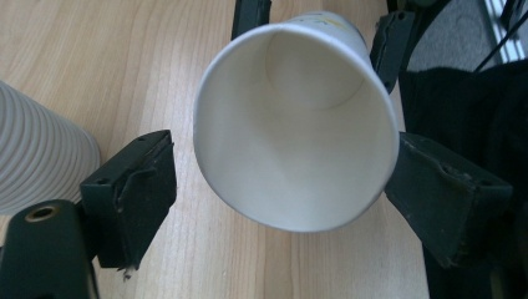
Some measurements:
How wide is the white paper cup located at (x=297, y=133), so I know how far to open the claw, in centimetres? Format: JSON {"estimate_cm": 5.9}
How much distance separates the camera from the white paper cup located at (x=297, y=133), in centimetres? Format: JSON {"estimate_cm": 12.1}
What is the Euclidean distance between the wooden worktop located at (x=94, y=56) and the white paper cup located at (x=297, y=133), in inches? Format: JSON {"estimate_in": 8.5}
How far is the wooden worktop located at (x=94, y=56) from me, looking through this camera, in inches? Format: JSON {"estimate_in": 9.3}
